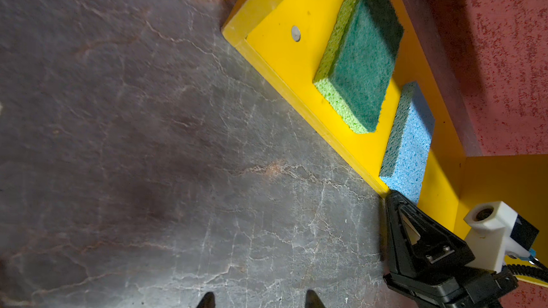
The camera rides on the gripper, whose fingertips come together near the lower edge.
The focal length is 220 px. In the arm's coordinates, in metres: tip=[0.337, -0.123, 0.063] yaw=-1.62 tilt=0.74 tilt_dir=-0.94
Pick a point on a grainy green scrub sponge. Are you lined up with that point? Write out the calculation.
Grainy green scrub sponge: at (358, 60)
Going straight down, the gripper lands at: (208, 263)
Error right in the image ≈ 0.113 m
Error up in the image ≈ 0.138 m
Image right, in the arm's axes = (cos(yaw), sin(yaw)) = (cos(-1.62), sin(-1.62)) = (-0.049, -0.999)
Image up, in the arm's axes = (-sin(yaw), cos(yaw)) = (0.999, -0.049)
Move = error right · image right + error up · image up = 0.113 · (-0.049, -0.999) + 0.138 · (0.999, -0.049) = (0.132, -0.120) m
Target = tip + move = (0.337, -0.123) + (0.132, -0.120) = (0.469, -0.243) m
Length of the move = √(0.132² + (-0.120)²) = 0.178 m
Lined up (within 0.02 m)? 0.178 ≥ 0.02, so no
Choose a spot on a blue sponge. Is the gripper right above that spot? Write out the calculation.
Blue sponge: at (405, 160)
Going straight down, the gripper lands at: (208, 263)
Error right in the image ≈ 0.220 m
Error up in the image ≈ 0.067 m
Image right, in the arm's axes = (cos(yaw), sin(yaw)) = (cos(-1.62), sin(-1.62)) = (-0.049, -0.999)
Image up, in the arm's axes = (-sin(yaw), cos(yaw)) = (0.999, -0.049)
Move = error right · image right + error up · image up = 0.220 · (-0.049, -0.999) + 0.067 · (0.999, -0.049) = (0.056, -0.223) m
Target = tip + move = (0.337, -0.123) + (0.056, -0.223) = (0.393, -0.346) m
Length of the move = √(0.056² + (-0.223)²) = 0.230 m
Lined up (within 0.02 m)? 0.230 ≥ 0.02, so no
